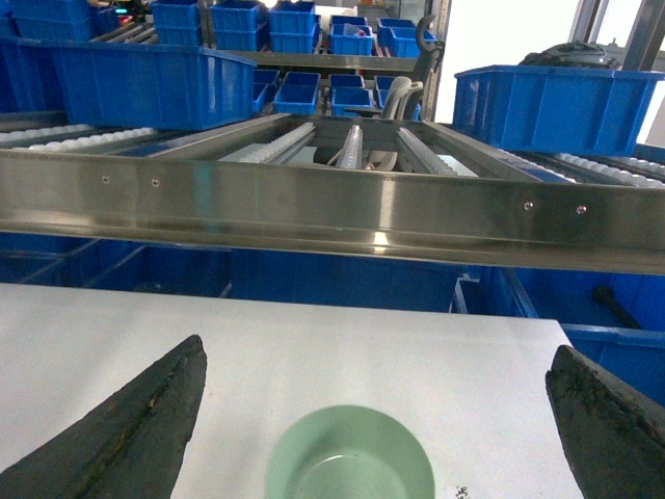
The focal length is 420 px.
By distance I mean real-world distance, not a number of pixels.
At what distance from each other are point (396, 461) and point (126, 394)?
30.6 cm

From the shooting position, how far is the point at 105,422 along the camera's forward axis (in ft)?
0.234

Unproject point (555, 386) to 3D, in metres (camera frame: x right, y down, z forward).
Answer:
(0.050, 0.030, 0.098)

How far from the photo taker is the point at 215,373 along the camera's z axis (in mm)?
427

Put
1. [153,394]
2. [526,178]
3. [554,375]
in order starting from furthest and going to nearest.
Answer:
[526,178] → [554,375] → [153,394]

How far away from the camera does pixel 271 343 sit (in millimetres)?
471

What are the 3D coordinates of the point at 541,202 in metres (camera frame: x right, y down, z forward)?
(0.222, -0.063, 0.461)

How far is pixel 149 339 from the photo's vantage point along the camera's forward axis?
0.468 m

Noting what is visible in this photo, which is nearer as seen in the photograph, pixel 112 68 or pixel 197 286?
pixel 112 68

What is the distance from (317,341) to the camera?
1.562 ft

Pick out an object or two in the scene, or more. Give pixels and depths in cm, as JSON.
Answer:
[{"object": "pale green bowl", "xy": [351, 456], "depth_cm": 34.7}, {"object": "white tabletop", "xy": [313, 343], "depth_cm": 47.4}]

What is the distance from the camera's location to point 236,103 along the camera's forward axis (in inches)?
42.68

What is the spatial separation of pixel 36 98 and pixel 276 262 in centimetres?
67.7

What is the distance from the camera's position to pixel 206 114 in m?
0.925

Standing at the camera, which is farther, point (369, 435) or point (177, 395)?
point (369, 435)

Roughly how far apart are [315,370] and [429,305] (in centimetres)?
43.4

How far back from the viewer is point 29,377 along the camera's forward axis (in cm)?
41.3

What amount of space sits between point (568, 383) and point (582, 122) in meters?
0.952
